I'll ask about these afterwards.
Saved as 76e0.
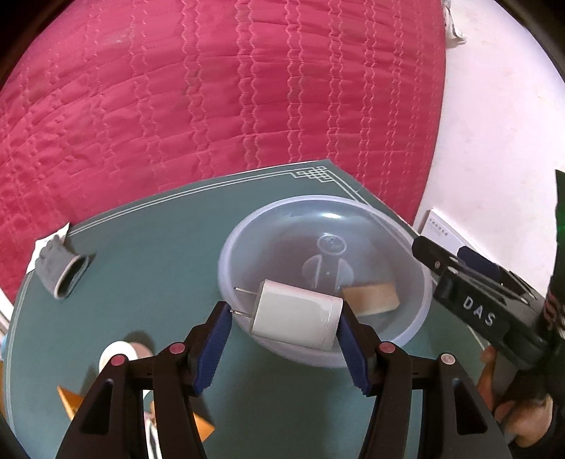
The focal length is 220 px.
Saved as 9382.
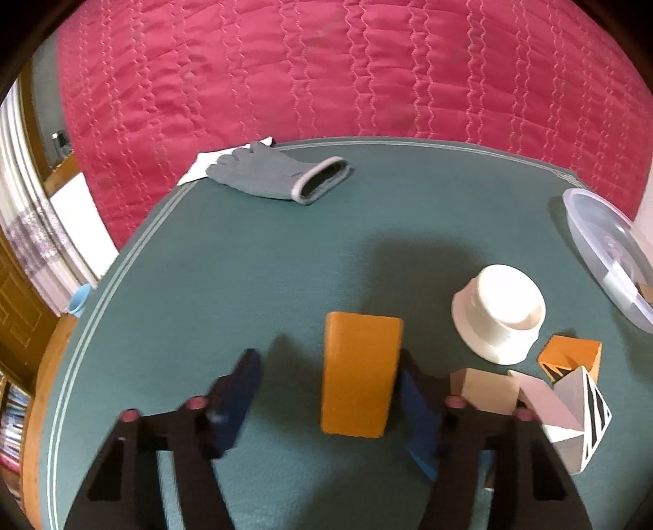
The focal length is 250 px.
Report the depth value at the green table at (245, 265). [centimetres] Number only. 18.2
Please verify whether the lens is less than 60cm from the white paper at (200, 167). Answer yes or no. yes
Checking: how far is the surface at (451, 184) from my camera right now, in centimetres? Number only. 24.1
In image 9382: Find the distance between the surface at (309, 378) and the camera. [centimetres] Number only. 12.3
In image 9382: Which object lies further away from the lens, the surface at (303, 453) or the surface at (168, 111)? surface at (168, 111)
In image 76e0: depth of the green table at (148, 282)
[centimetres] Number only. 22.7
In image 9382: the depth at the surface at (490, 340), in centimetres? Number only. 11.5
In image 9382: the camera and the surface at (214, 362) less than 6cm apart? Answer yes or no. no
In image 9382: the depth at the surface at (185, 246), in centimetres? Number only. 20.9
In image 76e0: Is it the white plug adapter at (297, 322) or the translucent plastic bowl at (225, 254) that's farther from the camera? translucent plastic bowl
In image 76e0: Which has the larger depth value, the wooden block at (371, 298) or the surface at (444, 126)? surface at (444, 126)
